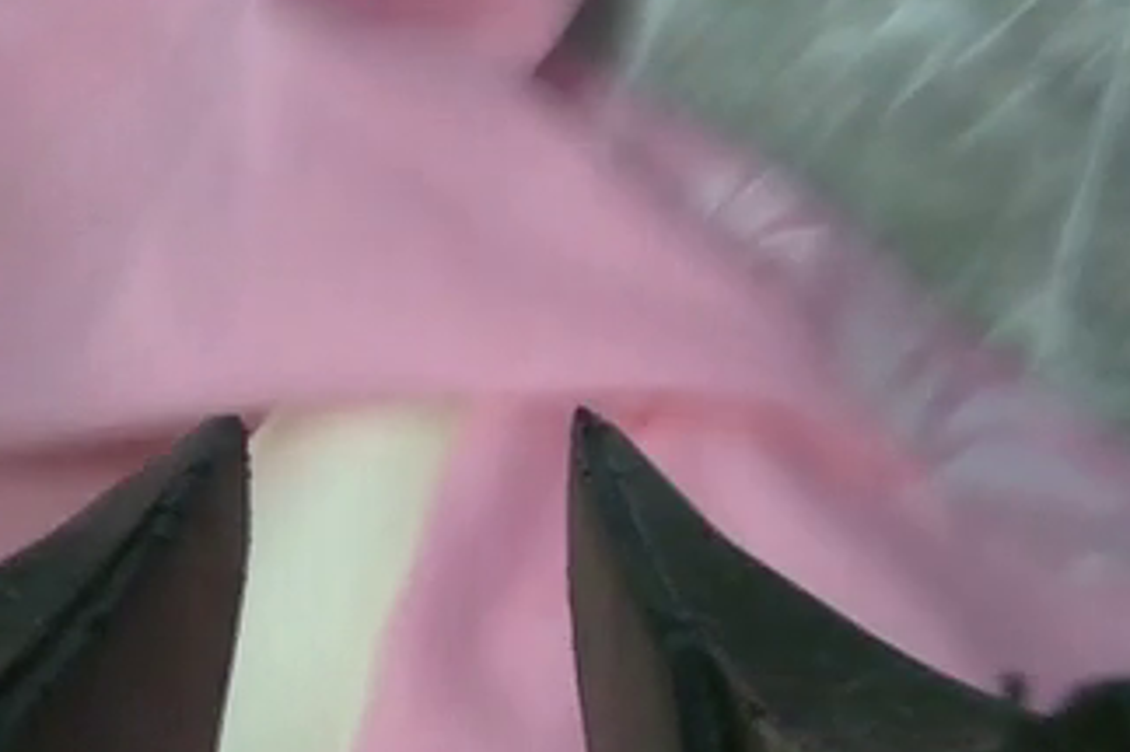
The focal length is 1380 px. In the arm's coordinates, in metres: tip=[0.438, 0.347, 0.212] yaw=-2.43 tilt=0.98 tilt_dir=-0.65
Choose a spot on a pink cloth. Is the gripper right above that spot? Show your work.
Pink cloth: pixel (225, 145)
Where the gripper would land: (672, 412)
Error right in the picture ≈ -0.082 m
Error up in the picture ≈ 0.057 m
Picture right, in the arm's axes = (cos(yaw), sin(yaw)) = (cos(-2.43), sin(-2.43)) = (-0.757, -0.653)
Picture up, in the arm's axes = (-sin(yaw), cos(yaw)) = (0.653, -0.757)
Move = error right · picture right + error up · picture up = -0.082 · (-0.757, -0.653) + 0.057 · (0.653, -0.757) = (0.099, 0.010) m
Target = tip + move = (0.438, 0.347) + (0.099, 0.010) = (0.537, 0.357) m
Length of the move = √(0.099² + 0.010²) = 0.100 m
Lined up (within 0.02 m)? 0.100 ≥ 0.02, so no
